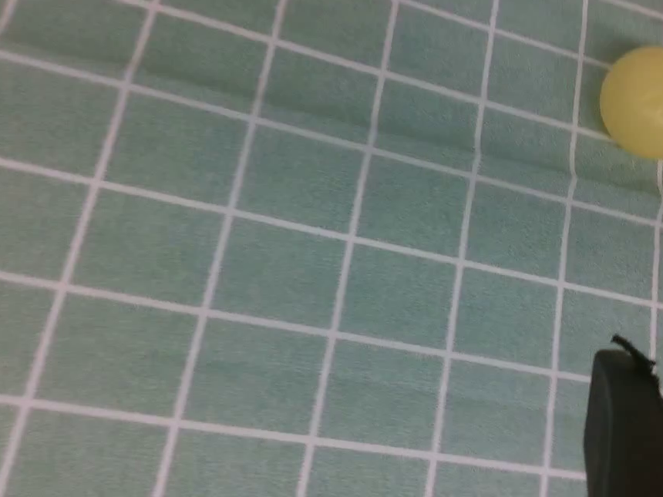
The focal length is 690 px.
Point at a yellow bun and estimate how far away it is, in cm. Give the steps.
Pixel: (655, 95)
Opposite edges: (657, 47), (657, 158)
Size in the image = 158 − 47 = 111 px
Real size ≈ 5.1 cm
Depth = focal length × real size ÷ size in the image = 690 × 5.1 ÷ 111 = 31.7 cm
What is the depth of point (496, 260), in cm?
30.1
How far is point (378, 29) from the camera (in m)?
0.313
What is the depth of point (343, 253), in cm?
27.9
